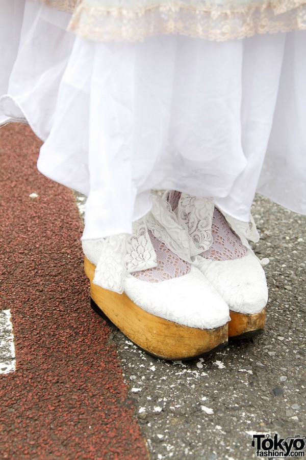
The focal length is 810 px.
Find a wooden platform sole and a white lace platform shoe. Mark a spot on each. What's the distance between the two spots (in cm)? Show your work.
Wooden platform sole: at (153, 326), depth ≈ 111.5 cm
White lace platform shoe: at (156, 288), depth ≈ 111.3 cm
Difference across the image ≈ 5.4 cm
Depth difference = 111.5 − 111.3 = 0.2 cm
Distance = √(difference across the image² + depth difference²) = √(5.4² + 0.2²) = 5.4 cm
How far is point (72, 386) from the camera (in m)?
1.085
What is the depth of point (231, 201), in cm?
106.6
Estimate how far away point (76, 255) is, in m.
1.393
